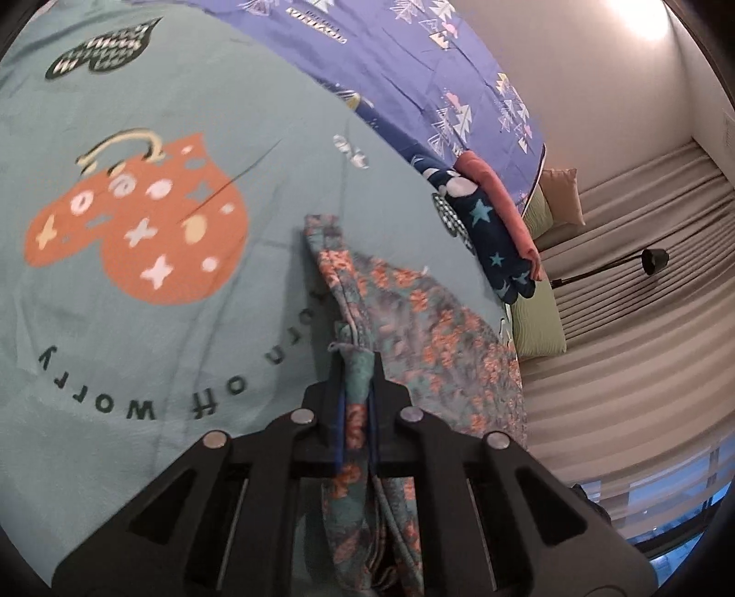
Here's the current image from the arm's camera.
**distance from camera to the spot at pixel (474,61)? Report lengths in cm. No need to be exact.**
About 72 cm.

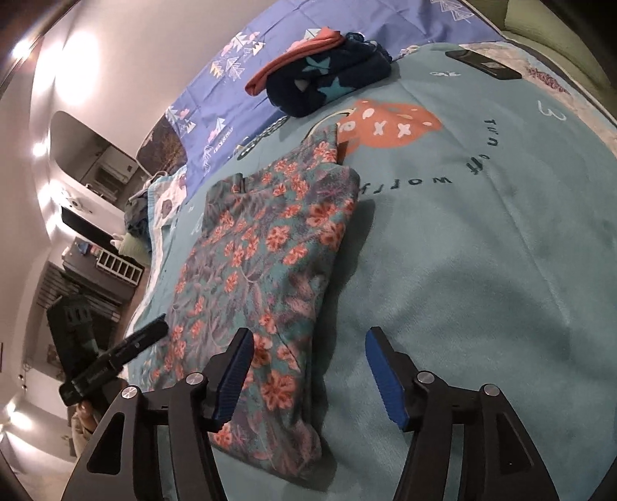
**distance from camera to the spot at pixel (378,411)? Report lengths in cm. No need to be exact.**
About 9 cm.

